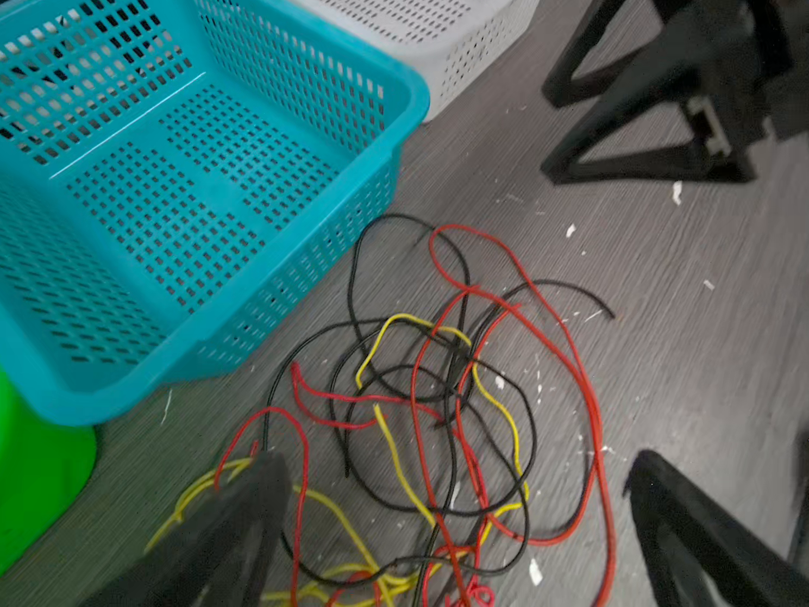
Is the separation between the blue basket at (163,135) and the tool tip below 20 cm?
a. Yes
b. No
b

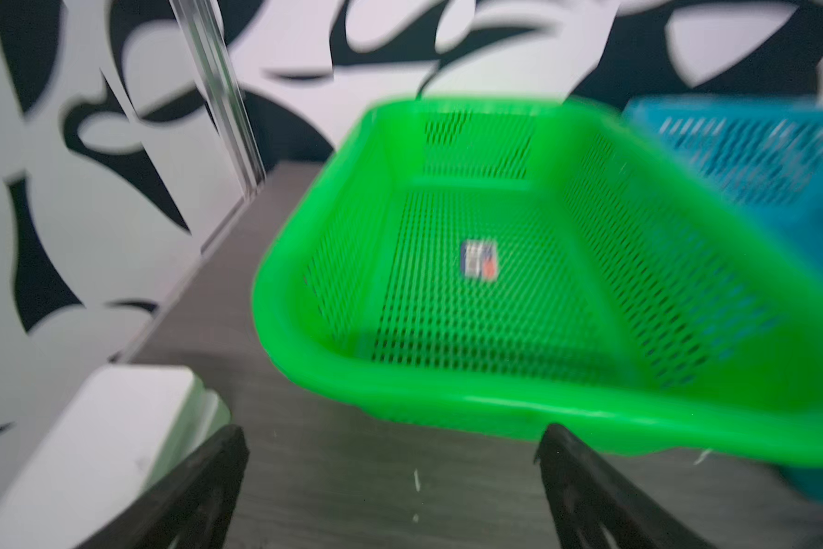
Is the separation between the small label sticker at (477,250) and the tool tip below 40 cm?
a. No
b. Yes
b

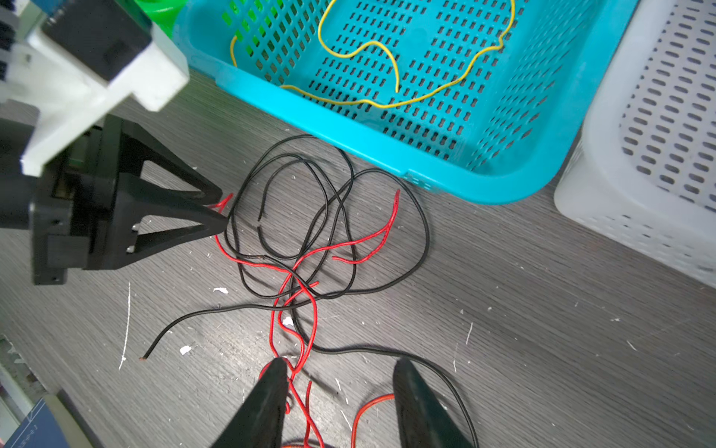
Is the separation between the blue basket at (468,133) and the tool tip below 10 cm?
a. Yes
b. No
b

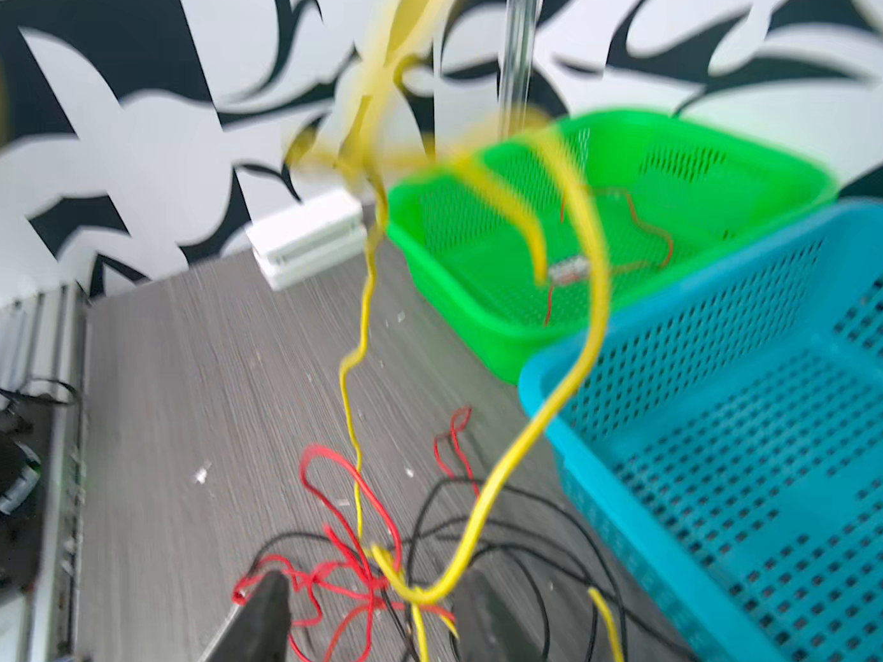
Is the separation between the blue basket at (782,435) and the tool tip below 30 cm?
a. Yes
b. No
b

